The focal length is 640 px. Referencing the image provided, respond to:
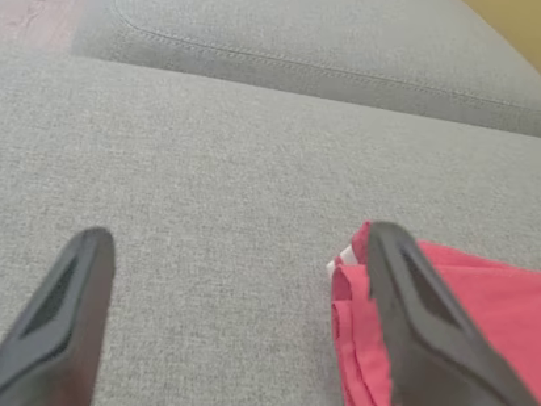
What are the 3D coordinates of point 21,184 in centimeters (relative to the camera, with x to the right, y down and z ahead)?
(-11.6, -0.9, 29.4)

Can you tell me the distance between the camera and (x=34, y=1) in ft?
4.784

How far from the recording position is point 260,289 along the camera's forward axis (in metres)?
0.276

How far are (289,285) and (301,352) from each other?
0.118 ft

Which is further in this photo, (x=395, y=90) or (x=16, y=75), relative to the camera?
(x=395, y=90)

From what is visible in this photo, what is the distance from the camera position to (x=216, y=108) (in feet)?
1.372

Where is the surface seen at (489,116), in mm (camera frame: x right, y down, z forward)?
(237, -95, 708)

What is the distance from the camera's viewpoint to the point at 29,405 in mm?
70

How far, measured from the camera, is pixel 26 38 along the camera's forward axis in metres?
1.289

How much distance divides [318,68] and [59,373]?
60.0cm

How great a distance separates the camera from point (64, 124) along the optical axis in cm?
34.9

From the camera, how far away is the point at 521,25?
94.0cm

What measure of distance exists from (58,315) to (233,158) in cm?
27.9

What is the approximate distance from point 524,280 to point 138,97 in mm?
254

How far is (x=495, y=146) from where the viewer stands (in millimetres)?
482

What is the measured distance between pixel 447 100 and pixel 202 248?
18.72 inches

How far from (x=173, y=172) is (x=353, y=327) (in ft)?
0.464

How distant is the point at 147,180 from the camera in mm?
321

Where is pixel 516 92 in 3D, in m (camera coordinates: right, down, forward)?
(0.275, -0.124, 0.730)

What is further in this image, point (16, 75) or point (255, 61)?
point (255, 61)
